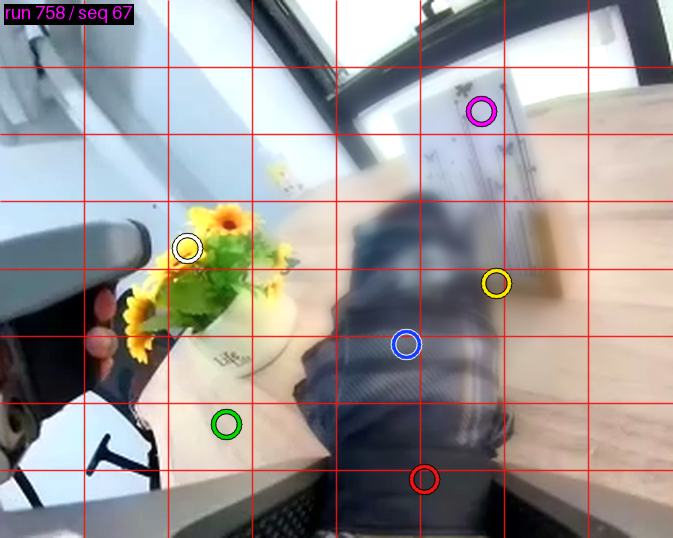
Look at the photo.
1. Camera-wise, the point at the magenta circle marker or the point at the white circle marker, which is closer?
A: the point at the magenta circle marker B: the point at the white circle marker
A: the point at the magenta circle marker
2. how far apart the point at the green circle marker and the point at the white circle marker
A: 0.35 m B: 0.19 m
B: 0.19 m
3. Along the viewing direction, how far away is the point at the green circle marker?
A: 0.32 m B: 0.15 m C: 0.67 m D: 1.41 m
A: 0.32 m
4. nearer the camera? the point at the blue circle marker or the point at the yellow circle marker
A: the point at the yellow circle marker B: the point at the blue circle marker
B: the point at the blue circle marker
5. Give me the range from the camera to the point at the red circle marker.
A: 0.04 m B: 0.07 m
B: 0.07 m
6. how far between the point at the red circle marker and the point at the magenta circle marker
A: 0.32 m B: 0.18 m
B: 0.18 m
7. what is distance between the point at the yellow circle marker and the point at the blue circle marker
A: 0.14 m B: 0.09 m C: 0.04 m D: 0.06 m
A: 0.14 m
